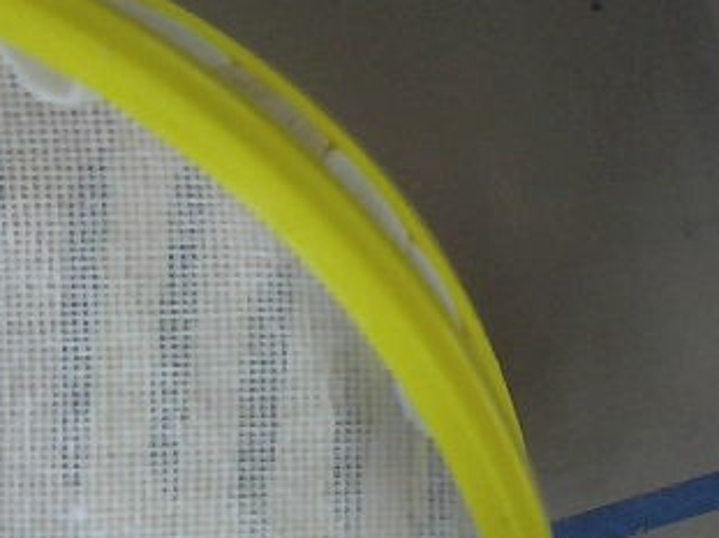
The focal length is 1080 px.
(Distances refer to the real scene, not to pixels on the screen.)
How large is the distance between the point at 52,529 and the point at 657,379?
0.159 metres

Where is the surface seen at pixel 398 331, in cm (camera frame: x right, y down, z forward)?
(0.4, 0.6, 10.7)

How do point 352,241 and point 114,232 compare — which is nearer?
point 352,241

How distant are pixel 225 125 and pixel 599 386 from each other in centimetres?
18.3

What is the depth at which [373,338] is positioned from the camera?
10.8 centimetres

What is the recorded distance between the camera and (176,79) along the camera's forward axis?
0.105 metres

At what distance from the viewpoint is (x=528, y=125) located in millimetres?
258

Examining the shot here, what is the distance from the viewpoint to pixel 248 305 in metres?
0.151

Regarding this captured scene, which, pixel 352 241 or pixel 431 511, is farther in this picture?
pixel 431 511

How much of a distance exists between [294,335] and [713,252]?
146mm

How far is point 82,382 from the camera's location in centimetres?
15.8

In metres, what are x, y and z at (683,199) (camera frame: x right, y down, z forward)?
(0.079, -0.017, 0.258)

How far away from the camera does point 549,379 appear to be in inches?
10.53

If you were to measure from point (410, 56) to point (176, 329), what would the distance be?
0.408 feet

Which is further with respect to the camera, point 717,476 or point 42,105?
point 717,476

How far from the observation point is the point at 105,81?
10.3cm

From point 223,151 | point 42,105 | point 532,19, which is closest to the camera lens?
point 223,151

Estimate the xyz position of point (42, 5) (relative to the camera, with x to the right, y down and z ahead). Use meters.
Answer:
(-0.029, -0.024, 0.103)

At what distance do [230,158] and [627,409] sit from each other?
0.187 meters

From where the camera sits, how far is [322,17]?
0.257 m

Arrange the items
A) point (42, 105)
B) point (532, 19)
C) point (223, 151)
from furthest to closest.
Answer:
point (532, 19)
point (42, 105)
point (223, 151)

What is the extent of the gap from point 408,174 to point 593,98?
0.048 metres

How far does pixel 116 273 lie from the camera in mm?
153
